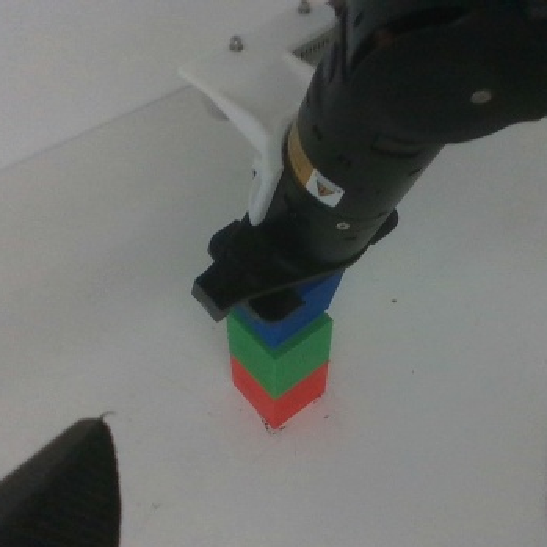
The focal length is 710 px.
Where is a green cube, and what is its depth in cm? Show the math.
Pixel: (284, 365)
Edges: (232, 355), (328, 355)
Size in pixels = 328 − 232 = 96 px
True size ≈ 6.5 cm
Depth = focal length × true size ÷ size in pixels = 710 × 6.5 ÷ 96 = 48.1 cm
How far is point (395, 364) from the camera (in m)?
0.549
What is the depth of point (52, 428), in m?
0.519
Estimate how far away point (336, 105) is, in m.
0.246
